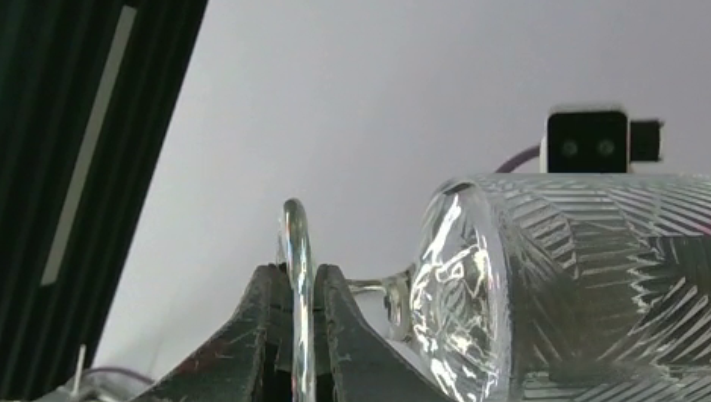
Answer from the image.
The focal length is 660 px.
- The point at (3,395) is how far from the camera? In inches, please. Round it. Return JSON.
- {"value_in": 101}
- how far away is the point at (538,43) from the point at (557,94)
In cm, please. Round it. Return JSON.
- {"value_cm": 6}
